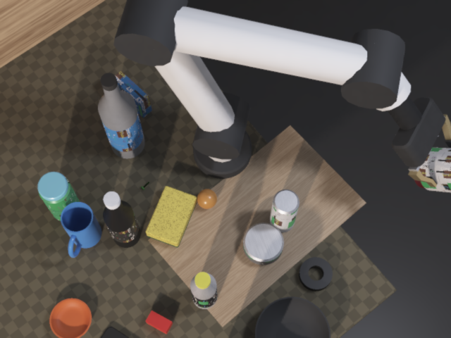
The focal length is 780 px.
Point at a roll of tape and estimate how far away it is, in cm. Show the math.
Position in the image: (320, 266)
Edge pixels: (303, 286), (327, 262)
Size in pixels = √((327 − 303)² + (286 − 262)²) = 34 px
Physical size ≈ 7.0 cm
Distance from the camera = focal length × physical size ÷ size in pixels = 780 × 7.0 ÷ 34 = 160.6 cm
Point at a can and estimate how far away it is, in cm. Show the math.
Position in the image: (263, 243)
Edge pixels: (263, 222), (263, 264)
Size in pixels = 264 − 222 = 42 px
Physical size ≈ 8.8 cm
Distance from the camera = focal length × physical size ÷ size in pixels = 780 × 8.8 ÷ 42 = 163.4 cm
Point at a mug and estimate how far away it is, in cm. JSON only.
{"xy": [77, 222], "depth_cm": 167.0}
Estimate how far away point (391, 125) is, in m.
2.753
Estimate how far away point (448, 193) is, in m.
2.660
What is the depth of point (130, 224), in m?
1.544
